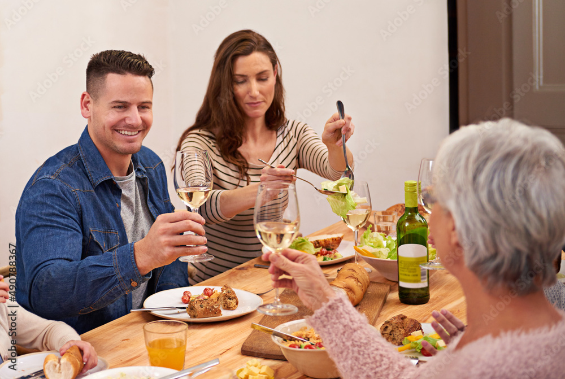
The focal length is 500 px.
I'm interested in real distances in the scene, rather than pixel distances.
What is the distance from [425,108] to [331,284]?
2515 mm

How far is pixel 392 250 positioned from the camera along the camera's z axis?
1.62m

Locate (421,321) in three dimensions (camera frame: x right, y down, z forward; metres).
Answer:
(0.35, 0.34, 1.29)

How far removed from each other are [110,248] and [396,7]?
2733 millimetres

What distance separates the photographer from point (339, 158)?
2287 millimetres

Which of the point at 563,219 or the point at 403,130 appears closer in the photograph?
the point at 563,219

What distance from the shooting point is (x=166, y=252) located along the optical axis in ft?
4.15

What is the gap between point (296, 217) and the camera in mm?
1005

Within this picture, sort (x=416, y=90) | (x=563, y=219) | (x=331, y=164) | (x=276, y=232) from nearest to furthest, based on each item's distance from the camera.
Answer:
1. (x=563, y=219)
2. (x=276, y=232)
3. (x=331, y=164)
4. (x=416, y=90)

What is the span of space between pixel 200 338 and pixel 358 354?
0.51m

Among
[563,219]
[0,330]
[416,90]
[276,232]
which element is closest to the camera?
[563,219]

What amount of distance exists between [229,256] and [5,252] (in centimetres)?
135

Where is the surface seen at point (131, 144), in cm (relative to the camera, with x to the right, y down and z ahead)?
(-52, -15, 173)

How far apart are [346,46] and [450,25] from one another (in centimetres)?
73

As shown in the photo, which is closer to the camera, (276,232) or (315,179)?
(276,232)

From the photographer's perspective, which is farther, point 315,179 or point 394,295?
point 315,179

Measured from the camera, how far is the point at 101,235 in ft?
5.30

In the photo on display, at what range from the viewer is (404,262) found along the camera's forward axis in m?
1.35

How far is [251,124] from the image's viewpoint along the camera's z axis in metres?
2.43

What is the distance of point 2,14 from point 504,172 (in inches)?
109

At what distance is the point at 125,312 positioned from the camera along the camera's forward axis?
170 cm

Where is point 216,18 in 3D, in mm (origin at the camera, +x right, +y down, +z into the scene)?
(-532, -1367, 4035)

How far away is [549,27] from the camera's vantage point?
311 cm
